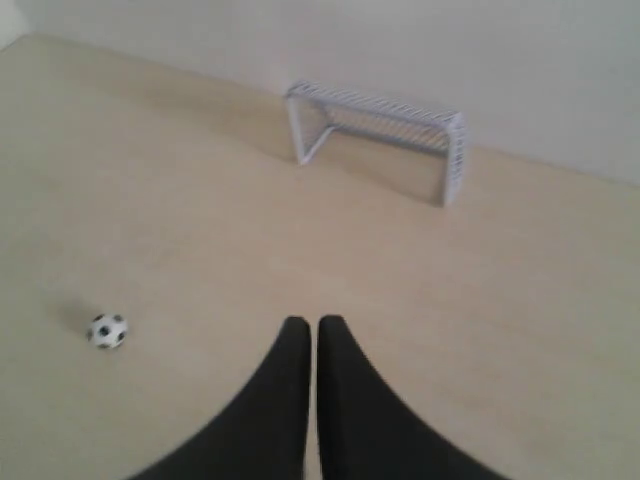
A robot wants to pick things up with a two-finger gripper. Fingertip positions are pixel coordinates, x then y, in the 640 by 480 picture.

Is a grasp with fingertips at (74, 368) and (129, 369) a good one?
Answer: No

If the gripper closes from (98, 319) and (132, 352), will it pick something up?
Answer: Yes

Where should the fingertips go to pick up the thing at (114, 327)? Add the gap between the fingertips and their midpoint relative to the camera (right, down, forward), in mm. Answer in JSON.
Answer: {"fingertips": [[90, 369], [129, 305]], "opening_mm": 74, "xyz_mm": [-213, 119, 510]}

